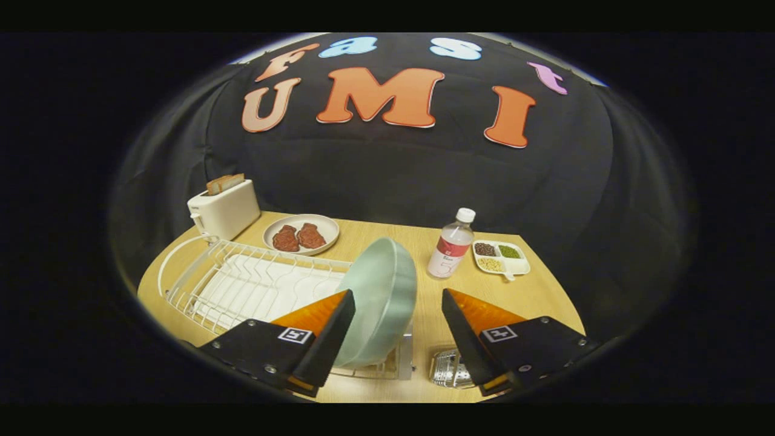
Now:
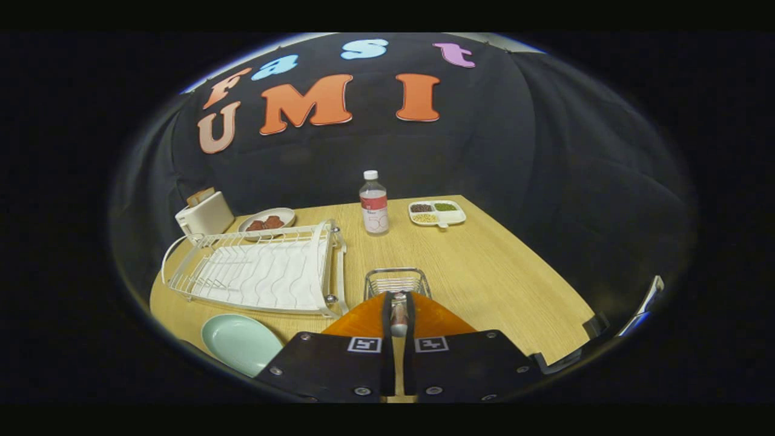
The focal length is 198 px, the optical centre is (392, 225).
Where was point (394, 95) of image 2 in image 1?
[486, 108]
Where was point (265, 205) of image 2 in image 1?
[302, 207]
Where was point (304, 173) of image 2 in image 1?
[358, 178]
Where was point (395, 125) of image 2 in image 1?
[478, 144]
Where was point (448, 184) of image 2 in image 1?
[511, 222]
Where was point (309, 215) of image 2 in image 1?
[354, 231]
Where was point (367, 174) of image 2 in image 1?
[460, 213]
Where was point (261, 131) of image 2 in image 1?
[319, 117]
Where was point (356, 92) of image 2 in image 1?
[444, 95]
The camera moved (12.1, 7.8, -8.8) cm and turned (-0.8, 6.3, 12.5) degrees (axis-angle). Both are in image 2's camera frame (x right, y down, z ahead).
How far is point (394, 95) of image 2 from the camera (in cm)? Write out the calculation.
Match in image 1: (486, 108)
Lens distortion: too large to triangulate
Depth ≈ 52.3 cm
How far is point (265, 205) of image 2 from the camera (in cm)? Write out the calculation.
Match in image 1: (302, 207)
Lens distortion: too large to triangulate
Depth ≈ 69.2 cm
